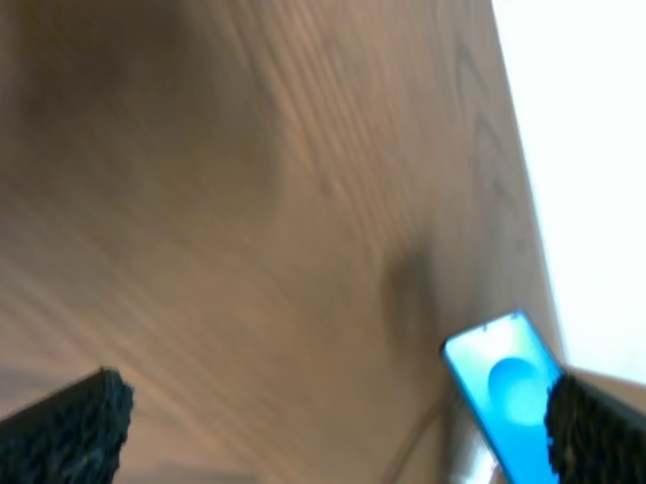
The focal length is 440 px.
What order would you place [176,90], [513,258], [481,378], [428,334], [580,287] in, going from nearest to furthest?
1. [176,90]
2. [481,378]
3. [428,334]
4. [513,258]
5. [580,287]

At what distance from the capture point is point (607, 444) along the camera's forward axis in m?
0.072

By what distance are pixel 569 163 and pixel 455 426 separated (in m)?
0.404

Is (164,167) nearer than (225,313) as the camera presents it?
Yes

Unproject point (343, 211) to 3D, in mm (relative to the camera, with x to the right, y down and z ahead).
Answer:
(17, -24, 342)

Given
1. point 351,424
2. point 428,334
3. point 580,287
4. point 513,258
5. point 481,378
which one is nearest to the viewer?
point 481,378

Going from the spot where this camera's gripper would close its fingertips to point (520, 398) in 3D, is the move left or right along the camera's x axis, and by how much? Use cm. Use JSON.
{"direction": "right", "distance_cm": 12.5}

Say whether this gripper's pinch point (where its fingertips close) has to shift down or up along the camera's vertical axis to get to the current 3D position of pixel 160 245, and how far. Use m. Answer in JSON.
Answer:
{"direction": "up", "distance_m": 0.032}

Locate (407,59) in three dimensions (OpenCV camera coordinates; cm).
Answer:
(7.3, -15.8, 37.5)

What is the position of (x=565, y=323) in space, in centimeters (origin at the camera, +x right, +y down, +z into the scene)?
(52.1, 17.5, 90.9)

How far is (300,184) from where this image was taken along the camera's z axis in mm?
304

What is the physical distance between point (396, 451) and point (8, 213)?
432 millimetres

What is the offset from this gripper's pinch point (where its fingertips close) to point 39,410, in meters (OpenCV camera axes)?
(-0.050, -0.006, -0.021)

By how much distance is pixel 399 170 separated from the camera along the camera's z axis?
1.286 feet

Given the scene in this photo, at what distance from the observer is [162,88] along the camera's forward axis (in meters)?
0.222

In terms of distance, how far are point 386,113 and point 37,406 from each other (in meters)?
0.336

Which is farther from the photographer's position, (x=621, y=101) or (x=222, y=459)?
(x=621, y=101)

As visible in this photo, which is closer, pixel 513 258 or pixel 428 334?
pixel 428 334

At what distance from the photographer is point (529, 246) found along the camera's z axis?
741 mm

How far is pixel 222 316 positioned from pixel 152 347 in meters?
0.046

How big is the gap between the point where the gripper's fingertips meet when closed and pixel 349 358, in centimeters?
29.2

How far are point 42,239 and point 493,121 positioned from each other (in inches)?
19.61

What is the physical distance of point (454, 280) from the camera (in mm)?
520

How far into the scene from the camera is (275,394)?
31.7cm

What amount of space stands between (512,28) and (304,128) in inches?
13.84

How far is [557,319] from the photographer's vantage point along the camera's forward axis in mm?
916

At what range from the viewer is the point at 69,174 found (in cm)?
19.8
